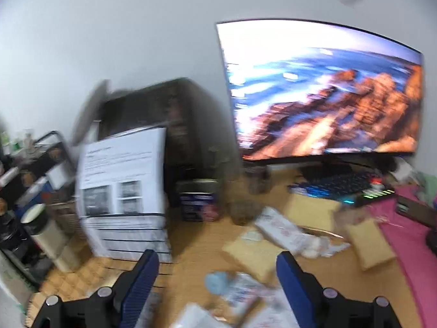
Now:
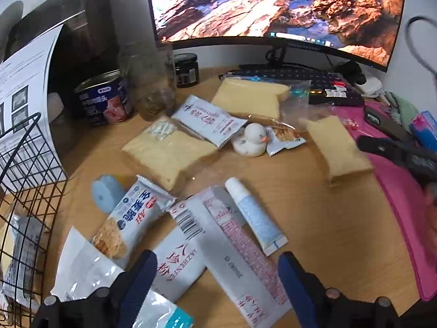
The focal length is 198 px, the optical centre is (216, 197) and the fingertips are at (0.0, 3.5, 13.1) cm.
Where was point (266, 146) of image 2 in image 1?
[323, 251]
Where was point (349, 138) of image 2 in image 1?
[380, 236]
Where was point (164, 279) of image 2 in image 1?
out of view
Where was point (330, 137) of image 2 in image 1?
[366, 237]
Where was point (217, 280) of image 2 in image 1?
out of view
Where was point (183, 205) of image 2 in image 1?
[272, 293]
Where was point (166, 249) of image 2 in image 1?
[261, 319]
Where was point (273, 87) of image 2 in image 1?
[328, 203]
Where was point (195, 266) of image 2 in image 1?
out of view
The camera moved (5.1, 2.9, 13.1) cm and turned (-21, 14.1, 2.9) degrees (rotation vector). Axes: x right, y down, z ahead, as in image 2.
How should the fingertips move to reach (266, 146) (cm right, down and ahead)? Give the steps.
In image 1: (323, 251)
Lens distortion: too large to triangulate
Depth by eye: about 24.5 cm
Right of the camera: about 6.5 cm
Down from the camera: about -6.5 cm
Offset = (right, down, depth) - fingertips = (6.5, -6.5, 24.5) - (0.0, 3.5, 13.1) = (6.5, -10.0, 11.4) cm
Between the fingers? no
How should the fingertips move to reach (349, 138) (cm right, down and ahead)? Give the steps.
In image 1: (380, 236)
Lens distortion: too large to triangulate
Depth by eye: about 23.9 cm
Right of the camera: about 20.1 cm
Down from the camera: about -8.8 cm
Offset = (right, down, depth) - fingertips = (20.1, -8.8, 23.9) - (0.0, 3.5, 13.1) = (20.1, -12.3, 10.8) cm
Between the fingers? no
